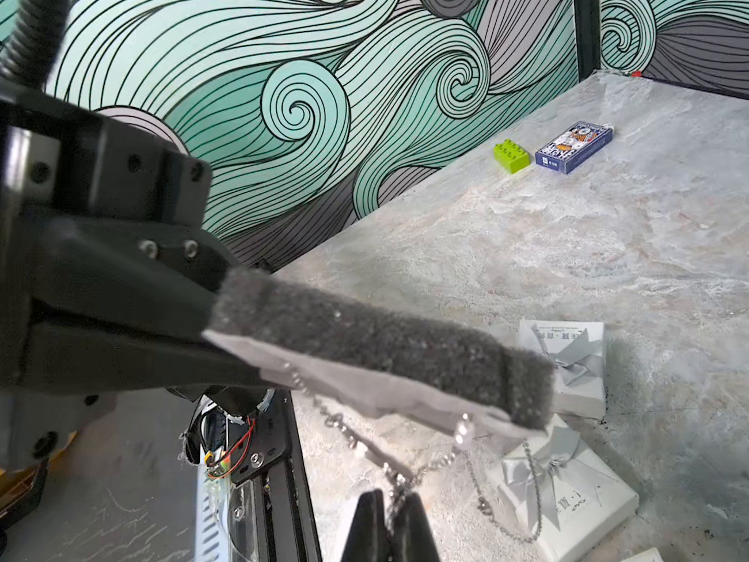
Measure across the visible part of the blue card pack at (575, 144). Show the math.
Real size ≈ 10.6 cm
Edge pixels: (545, 167), (603, 125)
Size in the image = √((603 - 545)² + (167 - 125)²) = 72 px
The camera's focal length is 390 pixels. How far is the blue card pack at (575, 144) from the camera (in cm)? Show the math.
Distance = focal length · real size / size in the image = 390 · 10.6 / 72 = 57.4 cm
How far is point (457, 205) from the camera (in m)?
0.628
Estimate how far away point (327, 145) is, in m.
0.678
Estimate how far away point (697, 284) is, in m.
0.386
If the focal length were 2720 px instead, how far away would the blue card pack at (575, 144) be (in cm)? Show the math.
Distance = focal length · real size / size in the image = 2720 · 10.6 / 72 = 400.4 cm
